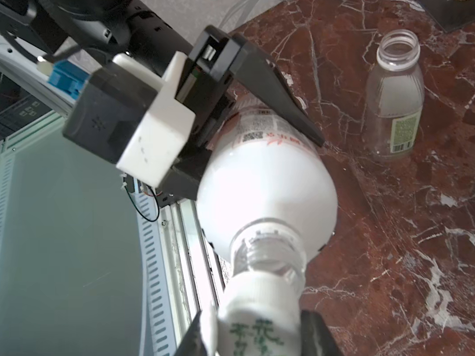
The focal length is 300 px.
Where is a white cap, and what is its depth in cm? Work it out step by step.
Pixel: (258, 310)
Endpoints: (219, 324), (300, 324)
Size in pixels = 300 - 219 = 81 px
Real size ~ 2.3 cm
Depth = focal length * real size / size in pixels = 300 * 2.3 / 81 = 8.5 cm
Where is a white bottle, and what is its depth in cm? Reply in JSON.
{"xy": [266, 203], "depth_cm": 13.6}
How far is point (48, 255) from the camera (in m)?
0.59
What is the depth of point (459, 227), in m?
0.39
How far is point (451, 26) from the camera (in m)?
0.52
